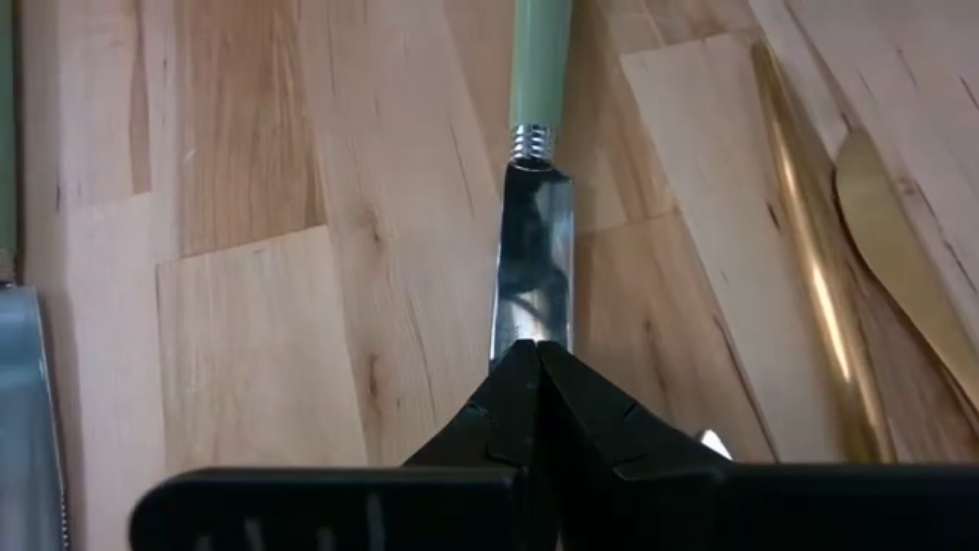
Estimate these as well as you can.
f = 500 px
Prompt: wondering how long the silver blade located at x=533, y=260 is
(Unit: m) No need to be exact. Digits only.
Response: 0.04

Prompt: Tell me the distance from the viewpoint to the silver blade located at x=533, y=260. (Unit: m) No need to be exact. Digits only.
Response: 0.11

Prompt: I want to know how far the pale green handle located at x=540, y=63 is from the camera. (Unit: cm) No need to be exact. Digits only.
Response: 12

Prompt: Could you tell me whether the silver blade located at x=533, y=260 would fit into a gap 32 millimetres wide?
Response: Yep.

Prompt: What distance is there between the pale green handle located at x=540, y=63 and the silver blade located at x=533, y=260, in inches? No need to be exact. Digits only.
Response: 2

